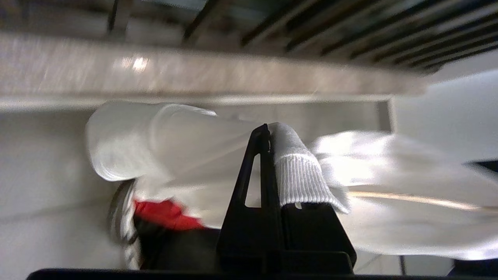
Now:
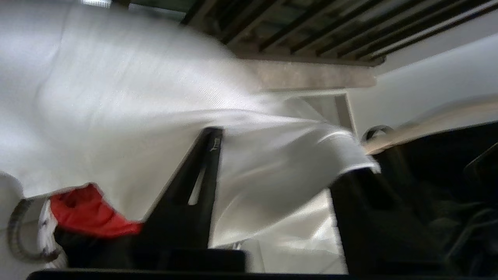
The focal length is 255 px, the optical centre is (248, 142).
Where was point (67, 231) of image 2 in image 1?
[143, 219]
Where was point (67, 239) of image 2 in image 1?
[143, 226]
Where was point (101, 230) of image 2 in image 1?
[171, 222]
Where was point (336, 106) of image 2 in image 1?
[377, 111]
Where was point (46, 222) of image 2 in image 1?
[128, 210]
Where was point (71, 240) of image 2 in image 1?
[146, 228]
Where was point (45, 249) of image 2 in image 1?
[127, 234]
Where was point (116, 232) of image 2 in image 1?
[185, 224]
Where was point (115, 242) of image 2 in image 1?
[182, 233]
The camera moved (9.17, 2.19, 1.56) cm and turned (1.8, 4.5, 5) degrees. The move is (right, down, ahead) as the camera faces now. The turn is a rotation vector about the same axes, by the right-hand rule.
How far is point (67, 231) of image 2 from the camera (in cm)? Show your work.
Match in image 1: (143, 219)
Lens distortion: small
Without the rotation = (143, 219) rotated by (-1.8, -4.5, -5) degrees = (125, 241)
Parallax in x = 125 - 67 = 58 px
Pixels from centre = 125 - 248 = -123 px
Depth = (focal length · move right - pixels from centre · move ahead) / parallax = (255 · 9.17 - (-123) · 1.56) / 58 = (2338.35 - (-191.88)) / 58 = 2530.23 / 58 = 43.6 cm
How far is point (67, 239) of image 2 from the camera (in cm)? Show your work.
Match in image 1: (143, 226)
Lens distortion: small
Without the rotation = (143, 226) rotated by (-1.8, -4.5, -5) degrees = (126, 248)
Parallax in x = 126 - 67 = 59 px
Pixels from centre = 126 - 248 = -122 px
Depth = (focal length · move right - pixels from centre · move ahead) / parallax = (255 · 9.17 - (-122) · 1.56) / 59 = (2338.35 - (-190.32)) / 59 = 2528.67 / 59 = 42.9 cm
